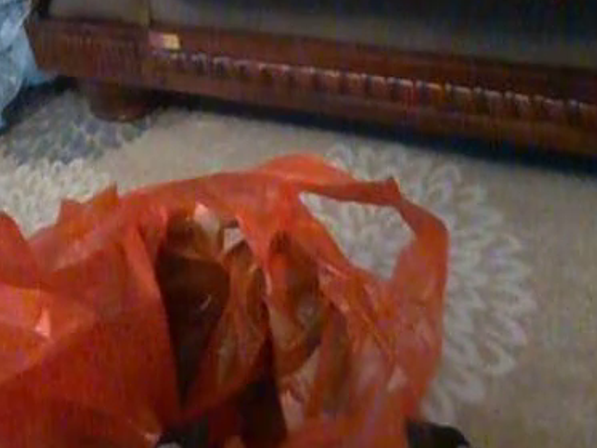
The distance from the camera to the point at column 357, row 76 is 0.791m.
The distance between the camera and the point at column 168, row 215 comes out to 0.398m.
Between the point at column 520, row 312 and the point at column 322, row 117, the lens is nearest to the point at column 520, row 312.
The estimated depth of the point at column 172, row 61 from the camera is 0.882m.
The camera sees the point at column 493, row 151 at a depth of 0.881m.
As the crow flies, the point at column 532, row 346 to the point at column 172, row 61 is 0.637m.
The point at column 532, row 346 lies at roughly 0.644m from the camera.
